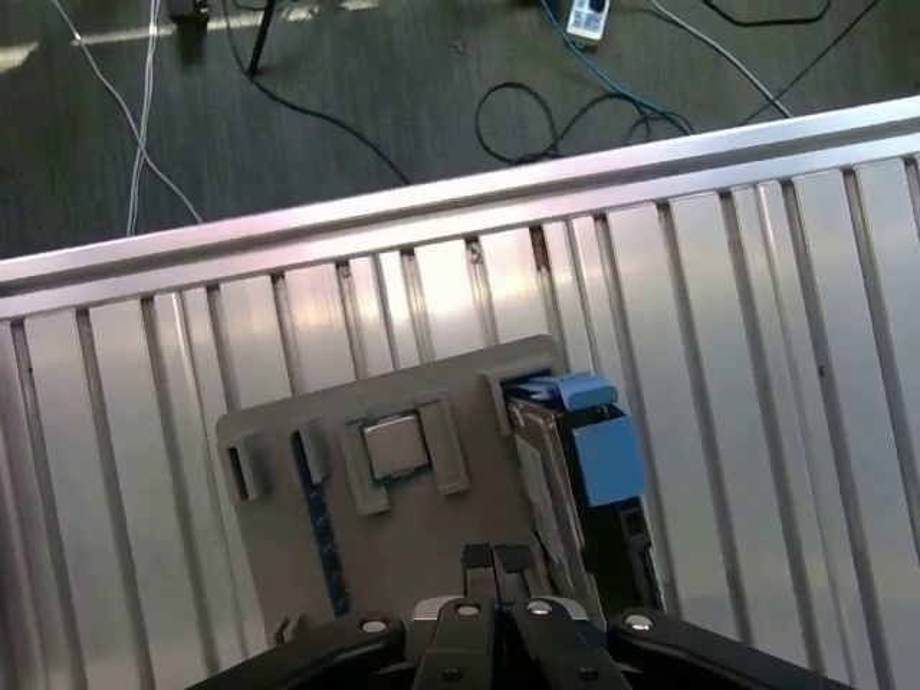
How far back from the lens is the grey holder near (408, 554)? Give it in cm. The camera is 33.3 cm from the grey holder near (408, 554).
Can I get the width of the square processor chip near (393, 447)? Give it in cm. Maybe 3.2 cm.
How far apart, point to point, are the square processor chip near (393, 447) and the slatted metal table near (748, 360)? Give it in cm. Close to 22.3 cm.
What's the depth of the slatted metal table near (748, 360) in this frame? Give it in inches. Looks like 13.8 in.
